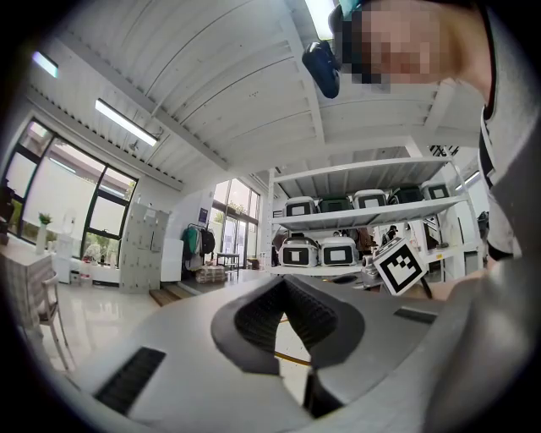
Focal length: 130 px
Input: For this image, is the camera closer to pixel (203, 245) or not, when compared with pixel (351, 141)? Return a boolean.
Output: False
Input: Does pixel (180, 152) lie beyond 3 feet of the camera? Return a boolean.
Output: True
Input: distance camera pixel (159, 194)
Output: 7.8 feet.
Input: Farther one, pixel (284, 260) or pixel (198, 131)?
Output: Pixel (198, 131).
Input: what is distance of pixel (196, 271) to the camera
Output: 8.0 feet.
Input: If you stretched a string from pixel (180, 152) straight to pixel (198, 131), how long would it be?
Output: 2.4 feet.
